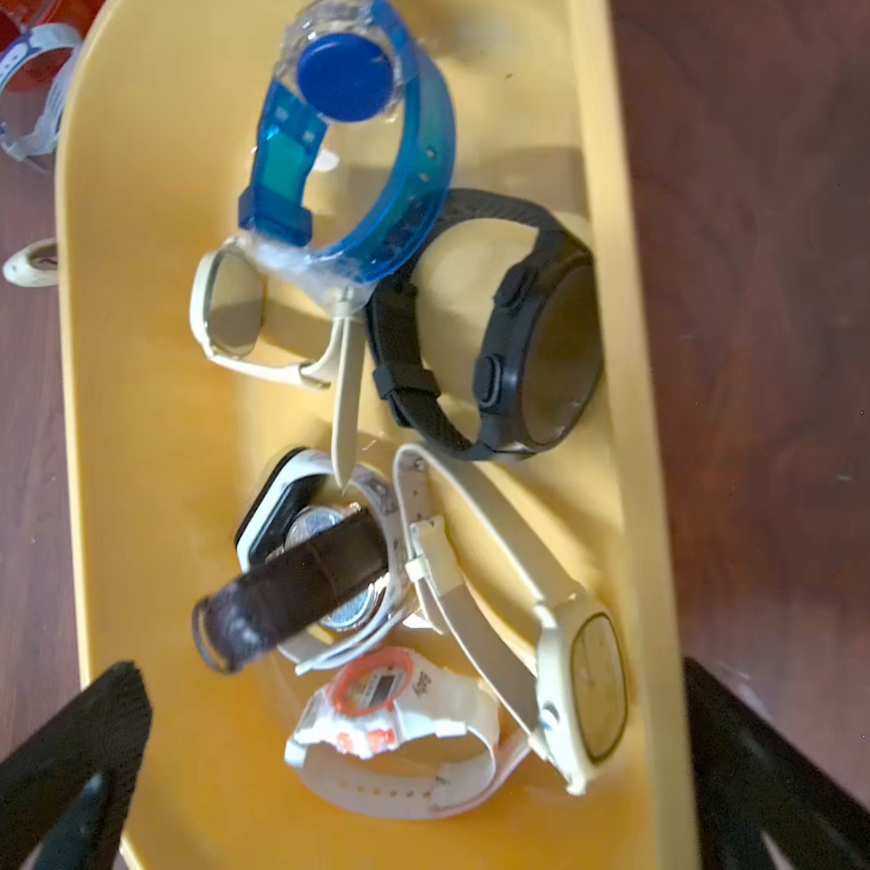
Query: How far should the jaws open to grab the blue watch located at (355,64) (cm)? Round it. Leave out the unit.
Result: 6
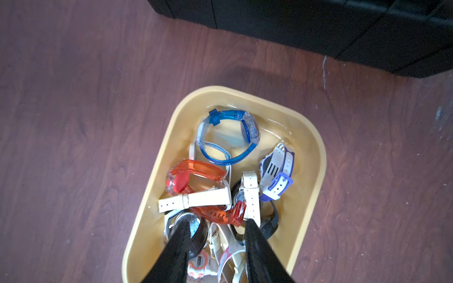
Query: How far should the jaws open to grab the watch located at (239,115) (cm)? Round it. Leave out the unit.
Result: 8
